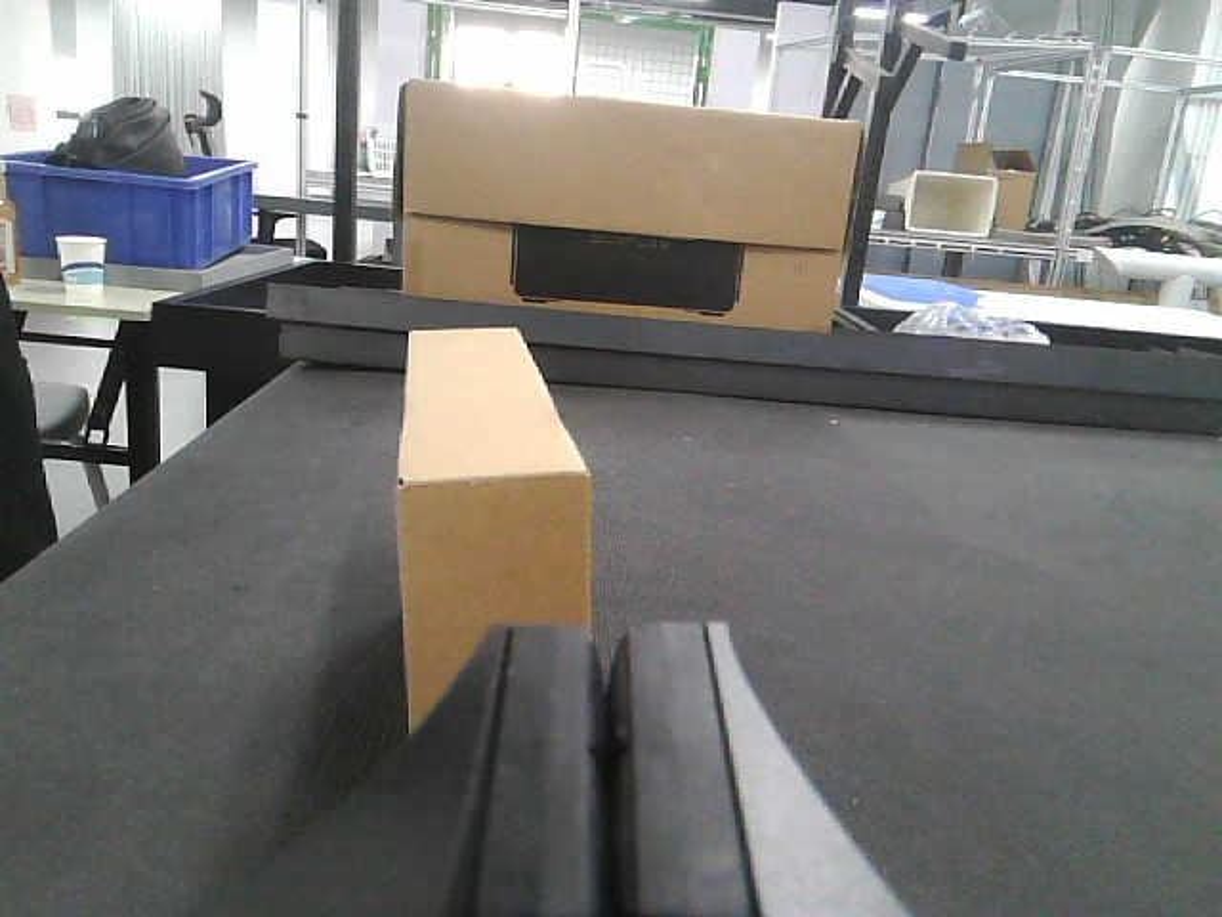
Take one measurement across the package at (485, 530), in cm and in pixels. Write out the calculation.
Real span ~ 5.5 cm
Opposite edges: (398, 530), (590, 530)
Span in the image = 590 - 398 = 192 px
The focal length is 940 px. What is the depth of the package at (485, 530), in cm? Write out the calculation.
Depth = focal length * real span / span in the image = 940 * 5.5 / 192 = 26.9 cm
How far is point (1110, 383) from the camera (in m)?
1.01
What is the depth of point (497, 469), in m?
0.27
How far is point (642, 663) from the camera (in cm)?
10.0
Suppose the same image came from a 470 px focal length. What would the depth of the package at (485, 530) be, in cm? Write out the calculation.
Depth = focal length * real span / span in the image = 470 * 5.5 / 192 = 13.5 cm
